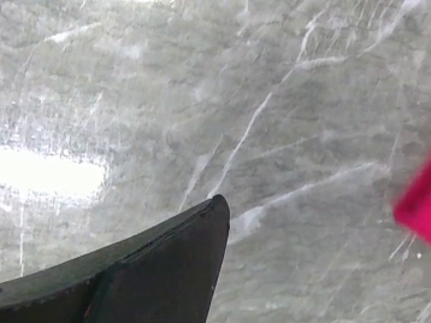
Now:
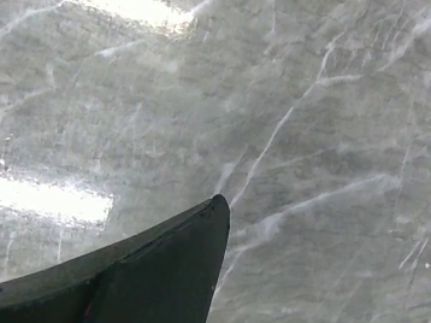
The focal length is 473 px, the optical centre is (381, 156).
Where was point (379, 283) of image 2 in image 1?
[369, 275]
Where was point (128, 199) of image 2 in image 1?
[93, 197]
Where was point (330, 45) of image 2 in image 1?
[310, 24]
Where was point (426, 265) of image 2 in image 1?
[418, 255]
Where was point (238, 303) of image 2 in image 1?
[219, 300]
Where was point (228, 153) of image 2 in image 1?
[201, 145]
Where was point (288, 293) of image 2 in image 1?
[272, 288]
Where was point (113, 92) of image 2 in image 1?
[70, 81]
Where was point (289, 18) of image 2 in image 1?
out of view
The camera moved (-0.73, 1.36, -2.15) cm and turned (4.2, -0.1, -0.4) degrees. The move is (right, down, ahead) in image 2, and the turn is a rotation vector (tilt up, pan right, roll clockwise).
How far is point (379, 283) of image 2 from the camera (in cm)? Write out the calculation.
In image 1: (369, 275)
Lens distortion: small
Corrected for the turn = (369, 275) rotated by (-4.2, 0.1, 0.4) degrees = (369, 313)
Parallax in y = 313 − 283 = 30 px
Pixels from centre = 313 − 156 = 157 px
Depth = (focal length × move down − pixels from centre × move ahead) ÷ parallax = (473 × 1.36 − 157 × (-2.15)) ÷ 30 = (643.28 − (-337.55)) ÷ 30 = 980.83 ÷ 30 = 32.7 cm
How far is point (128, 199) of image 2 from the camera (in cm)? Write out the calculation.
In image 1: (93, 197)
Lens distortion: small
Corrected for the turn = (93, 197) rotated by (-4.2, 0.1, 0.4) degrees = (91, 230)
Parallax in x = 91 − 128 = -37 px
Pixels from centre = 91 − 381 = -290 px
Depth = (focal length × move right − pixels from centre × move ahead) ÷ parallax = (473 × (-0.73) − (-290) × (-2.15)) ÷ (-37) = (-345.29 − 623.5) ÷ (-37) = -968.79 ÷ (-37) = 26.2 cm
